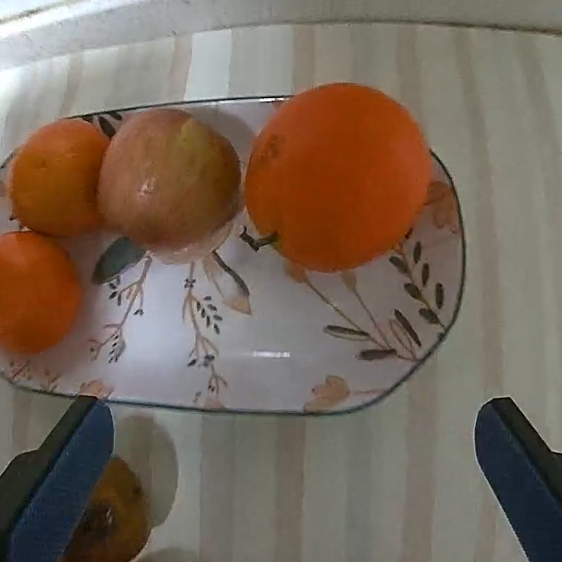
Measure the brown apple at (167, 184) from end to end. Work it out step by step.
Actual span ~ 6.1 cm
Endpoints: (132, 241), (206, 125)
Apparent span = sqrt((206 - 132)**2 + (241 - 125)**2) = 138 px
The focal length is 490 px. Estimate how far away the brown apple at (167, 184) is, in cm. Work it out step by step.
Depth = focal length * actual span / apparent span = 490 * 6.1 / 138 = 21.7 cm
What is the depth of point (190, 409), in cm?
21.8
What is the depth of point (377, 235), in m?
0.194
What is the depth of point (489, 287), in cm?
24.2
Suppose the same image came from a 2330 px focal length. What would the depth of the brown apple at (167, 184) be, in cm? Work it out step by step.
Depth = focal length * actual span / apparent span = 2330 * 6.1 / 138 = 103.0 cm
